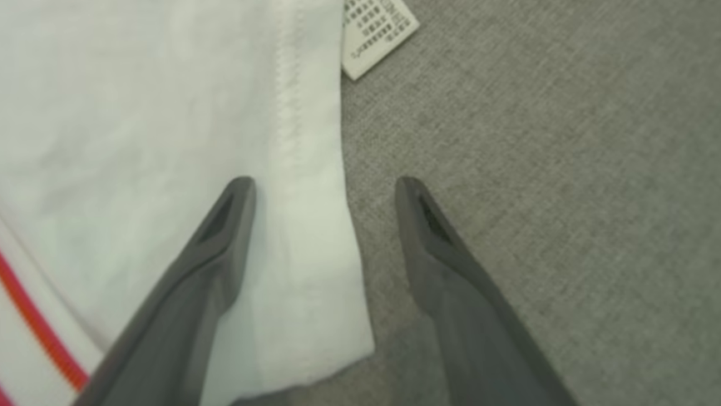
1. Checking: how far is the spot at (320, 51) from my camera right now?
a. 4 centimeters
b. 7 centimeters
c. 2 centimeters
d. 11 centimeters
d.
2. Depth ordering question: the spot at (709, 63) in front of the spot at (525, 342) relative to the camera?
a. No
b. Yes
a.
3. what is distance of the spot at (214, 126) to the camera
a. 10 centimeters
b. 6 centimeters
a.
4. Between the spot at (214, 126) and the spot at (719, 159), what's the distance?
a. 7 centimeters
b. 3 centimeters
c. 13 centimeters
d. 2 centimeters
c.
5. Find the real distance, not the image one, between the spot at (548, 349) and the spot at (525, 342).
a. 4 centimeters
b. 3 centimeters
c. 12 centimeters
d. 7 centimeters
a.
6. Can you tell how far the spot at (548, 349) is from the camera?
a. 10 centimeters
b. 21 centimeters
a.
